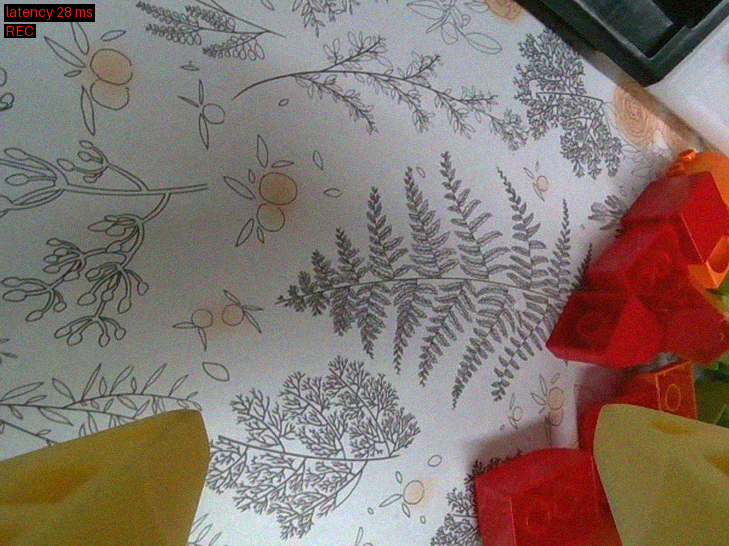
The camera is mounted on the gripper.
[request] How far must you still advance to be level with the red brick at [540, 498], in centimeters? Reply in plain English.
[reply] The approach depth from the fingertips to the red brick at [540, 498] is about 5.1 cm.
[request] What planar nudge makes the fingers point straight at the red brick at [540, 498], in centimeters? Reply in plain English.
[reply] Centering the claw on the red brick at [540, 498] means moving it 5.4 cm right and 8.9 cm down.
